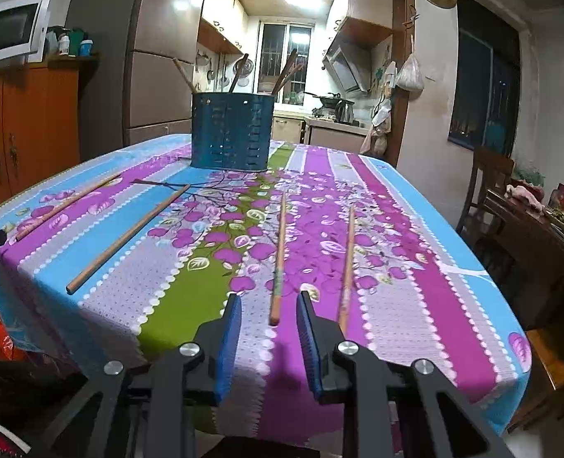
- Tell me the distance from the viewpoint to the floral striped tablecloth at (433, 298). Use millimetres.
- 188 millimetres
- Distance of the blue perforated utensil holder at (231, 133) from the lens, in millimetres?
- 410 millimetres
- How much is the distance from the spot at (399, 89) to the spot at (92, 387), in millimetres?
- 1771 millimetres
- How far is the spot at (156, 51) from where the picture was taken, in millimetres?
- 847 millimetres
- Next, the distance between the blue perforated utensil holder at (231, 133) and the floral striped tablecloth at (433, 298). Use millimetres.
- 385 millimetres
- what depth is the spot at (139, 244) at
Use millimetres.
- 209 millimetres
